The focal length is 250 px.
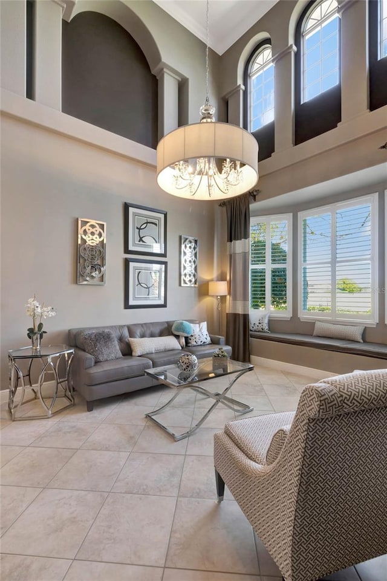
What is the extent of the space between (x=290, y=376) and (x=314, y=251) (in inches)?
86.9

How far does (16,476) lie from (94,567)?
95 centimetres

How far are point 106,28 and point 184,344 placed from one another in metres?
4.99

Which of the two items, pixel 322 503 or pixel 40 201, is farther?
pixel 40 201

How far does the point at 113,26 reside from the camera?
3.97 m

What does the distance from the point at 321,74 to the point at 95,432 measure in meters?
5.65

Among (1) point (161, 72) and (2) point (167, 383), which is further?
(1) point (161, 72)

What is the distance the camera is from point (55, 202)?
3238 mm

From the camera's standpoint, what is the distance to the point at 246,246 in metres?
4.65

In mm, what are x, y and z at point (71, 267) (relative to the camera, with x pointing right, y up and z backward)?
(-1617, 304, -3359)

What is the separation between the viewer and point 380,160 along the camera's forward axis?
3.16 m

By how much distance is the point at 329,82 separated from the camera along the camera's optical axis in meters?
3.81

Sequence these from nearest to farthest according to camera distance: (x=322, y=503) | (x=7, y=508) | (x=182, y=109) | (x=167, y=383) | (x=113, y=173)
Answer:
(x=322, y=503), (x=7, y=508), (x=167, y=383), (x=113, y=173), (x=182, y=109)

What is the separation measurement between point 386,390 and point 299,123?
4576 millimetres

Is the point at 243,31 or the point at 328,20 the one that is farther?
the point at 243,31

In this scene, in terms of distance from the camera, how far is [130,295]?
3879mm

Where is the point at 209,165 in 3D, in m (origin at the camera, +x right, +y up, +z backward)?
(0.16, 1.24, -2.52)

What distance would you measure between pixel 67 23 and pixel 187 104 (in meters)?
1.93

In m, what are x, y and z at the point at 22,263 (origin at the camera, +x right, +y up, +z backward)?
(-2.01, 0.31, -3.00)

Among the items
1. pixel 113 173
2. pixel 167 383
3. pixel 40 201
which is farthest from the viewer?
pixel 113 173

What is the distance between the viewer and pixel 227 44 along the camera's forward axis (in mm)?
4961

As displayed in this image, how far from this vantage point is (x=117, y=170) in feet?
12.5

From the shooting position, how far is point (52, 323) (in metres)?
3.19
